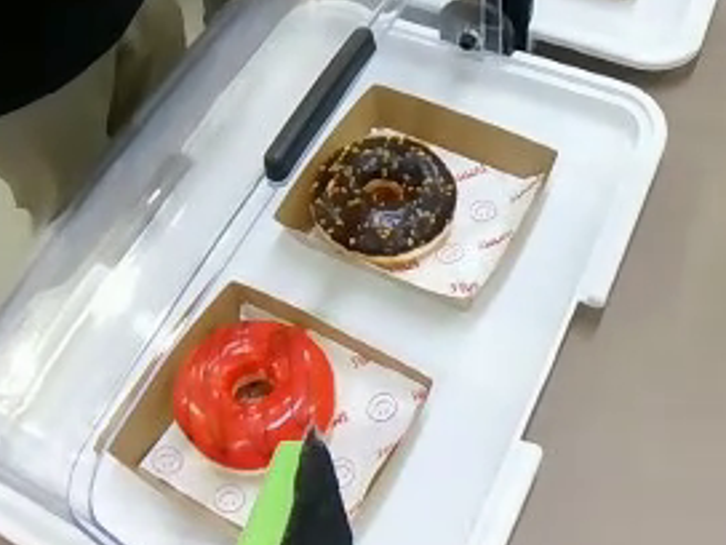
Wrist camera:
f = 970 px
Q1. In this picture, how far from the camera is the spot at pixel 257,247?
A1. Maybe 0.626 meters.

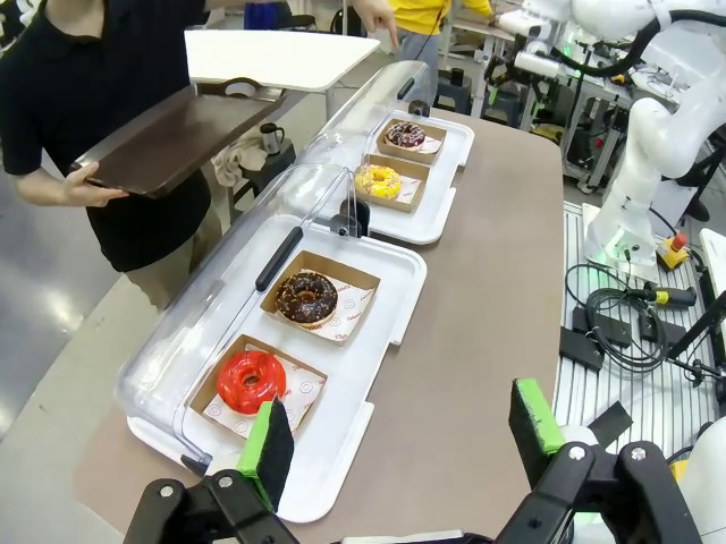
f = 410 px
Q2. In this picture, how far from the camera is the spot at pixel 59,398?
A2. Maybe 1.306 meters.

